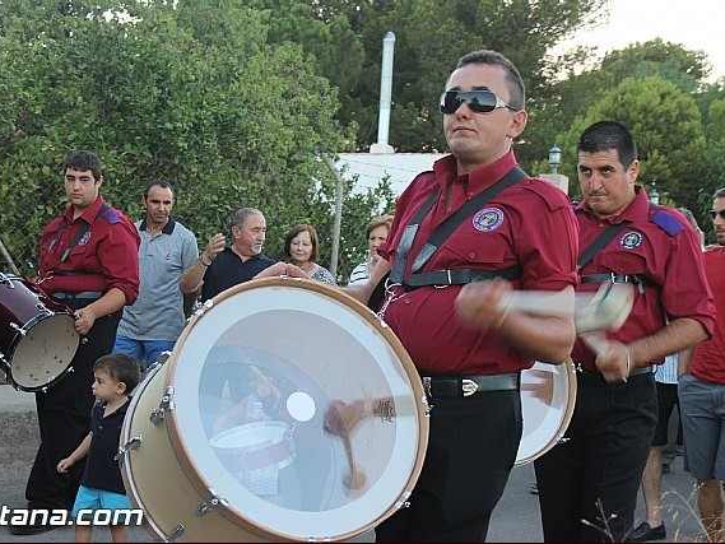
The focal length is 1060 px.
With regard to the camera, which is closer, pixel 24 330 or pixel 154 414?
pixel 154 414

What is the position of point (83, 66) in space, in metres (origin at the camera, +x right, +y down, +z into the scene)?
(-2.69, -1.98, 10.21)

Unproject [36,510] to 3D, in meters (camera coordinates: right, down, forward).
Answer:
(-1.90, 1.39, 6.16)

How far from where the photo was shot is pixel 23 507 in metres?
6.48

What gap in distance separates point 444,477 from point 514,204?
0.83 metres

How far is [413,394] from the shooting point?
10.1ft

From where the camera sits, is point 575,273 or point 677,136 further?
point 677,136

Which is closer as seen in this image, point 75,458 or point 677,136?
point 75,458

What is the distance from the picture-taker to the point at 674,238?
14.5ft

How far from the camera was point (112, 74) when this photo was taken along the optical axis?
33.5 ft

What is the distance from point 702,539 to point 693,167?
38700mm

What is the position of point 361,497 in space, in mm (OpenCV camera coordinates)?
(-4, 639, 3000)

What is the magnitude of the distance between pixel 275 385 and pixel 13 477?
4784 mm

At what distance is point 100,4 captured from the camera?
13.8 metres

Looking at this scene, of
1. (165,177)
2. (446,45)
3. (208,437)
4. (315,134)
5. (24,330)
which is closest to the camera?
(208,437)

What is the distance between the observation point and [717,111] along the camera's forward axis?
157 feet

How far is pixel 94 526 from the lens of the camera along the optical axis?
19.3 ft

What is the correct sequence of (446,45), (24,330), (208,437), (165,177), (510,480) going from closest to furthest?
(208,437)
(24,330)
(510,480)
(165,177)
(446,45)

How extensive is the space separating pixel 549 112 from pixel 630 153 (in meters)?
35.5

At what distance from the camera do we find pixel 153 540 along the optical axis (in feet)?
10.5

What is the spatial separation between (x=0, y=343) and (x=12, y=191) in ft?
13.3

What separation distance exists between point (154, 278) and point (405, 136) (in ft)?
104

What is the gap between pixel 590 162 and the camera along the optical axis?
182 inches
